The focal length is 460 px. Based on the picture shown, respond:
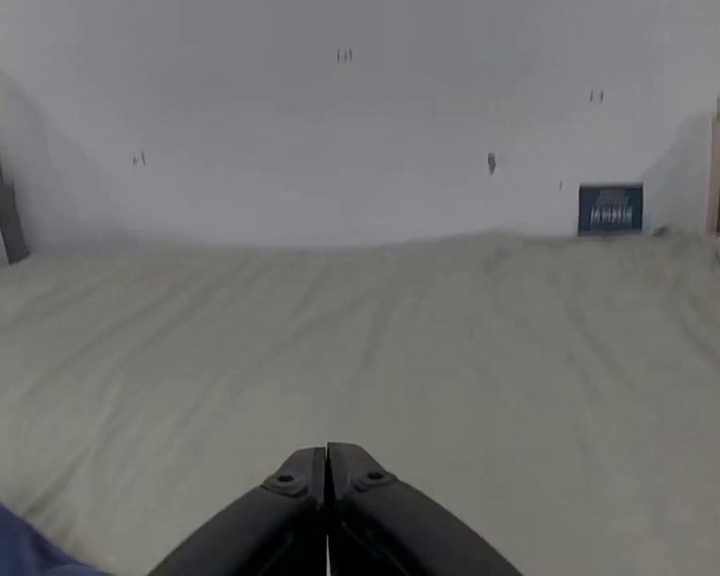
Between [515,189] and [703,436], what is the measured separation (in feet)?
2.64

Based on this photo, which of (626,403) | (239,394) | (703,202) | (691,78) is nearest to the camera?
(626,403)

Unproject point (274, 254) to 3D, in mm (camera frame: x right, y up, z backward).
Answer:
(-205, 79, -1083)

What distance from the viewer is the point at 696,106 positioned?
2.955ft

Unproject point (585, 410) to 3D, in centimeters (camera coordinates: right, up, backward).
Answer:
(24.6, -13.6, -45.4)

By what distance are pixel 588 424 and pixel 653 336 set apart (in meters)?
0.22

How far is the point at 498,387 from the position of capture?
0.52 meters

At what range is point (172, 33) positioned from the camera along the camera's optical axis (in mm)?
1054

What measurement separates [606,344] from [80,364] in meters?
0.76

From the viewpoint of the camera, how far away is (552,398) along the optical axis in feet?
1.58

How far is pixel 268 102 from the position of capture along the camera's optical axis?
1.09 metres

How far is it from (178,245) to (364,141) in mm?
636

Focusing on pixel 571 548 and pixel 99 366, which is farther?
pixel 99 366

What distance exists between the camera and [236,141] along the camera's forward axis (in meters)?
1.14

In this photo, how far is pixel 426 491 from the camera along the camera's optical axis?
0.39 meters

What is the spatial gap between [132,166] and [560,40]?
1226 mm

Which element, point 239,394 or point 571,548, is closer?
point 571,548

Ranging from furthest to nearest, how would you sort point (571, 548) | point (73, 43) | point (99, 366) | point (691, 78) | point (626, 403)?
point (73, 43)
point (691, 78)
point (99, 366)
point (626, 403)
point (571, 548)

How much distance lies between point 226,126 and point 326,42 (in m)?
0.35

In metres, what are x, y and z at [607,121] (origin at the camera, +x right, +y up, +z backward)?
(0.611, 0.393, -0.969)

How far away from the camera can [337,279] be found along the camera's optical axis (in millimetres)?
889

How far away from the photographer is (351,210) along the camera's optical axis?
1.16 metres

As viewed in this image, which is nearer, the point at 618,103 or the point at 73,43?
the point at 618,103
